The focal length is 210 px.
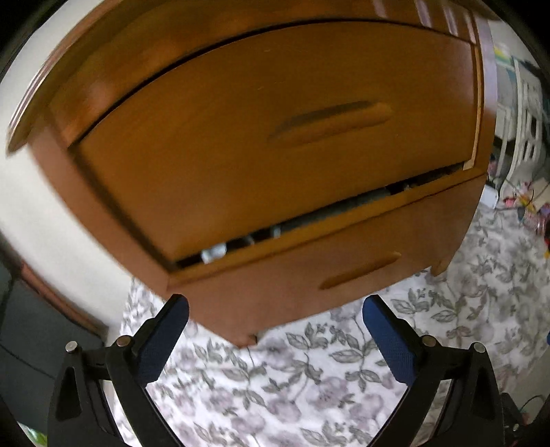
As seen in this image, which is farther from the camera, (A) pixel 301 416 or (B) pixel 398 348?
(A) pixel 301 416

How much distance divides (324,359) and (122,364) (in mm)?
319

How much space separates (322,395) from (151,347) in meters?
0.302

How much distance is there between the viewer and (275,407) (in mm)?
259

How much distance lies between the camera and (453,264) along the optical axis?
0.890 feet

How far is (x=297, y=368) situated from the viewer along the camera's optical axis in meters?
0.298

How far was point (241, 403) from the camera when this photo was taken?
0.905ft

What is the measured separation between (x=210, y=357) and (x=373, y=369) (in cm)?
29.8

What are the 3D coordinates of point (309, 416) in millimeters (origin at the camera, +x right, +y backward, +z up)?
(54, -235, -279)

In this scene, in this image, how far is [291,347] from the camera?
326 millimetres

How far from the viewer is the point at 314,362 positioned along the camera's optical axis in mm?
296

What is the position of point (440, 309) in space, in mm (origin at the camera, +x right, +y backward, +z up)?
(263, -244, -117)

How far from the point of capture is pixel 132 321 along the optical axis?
0.471 metres

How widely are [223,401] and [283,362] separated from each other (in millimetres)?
136

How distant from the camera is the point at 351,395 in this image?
23.9 cm

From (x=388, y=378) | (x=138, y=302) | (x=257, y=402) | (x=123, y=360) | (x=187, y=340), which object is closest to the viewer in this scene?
(x=123, y=360)

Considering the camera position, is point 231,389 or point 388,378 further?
point 231,389

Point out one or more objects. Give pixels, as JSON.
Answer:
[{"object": "recessed slot handle", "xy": [275, 138]}]
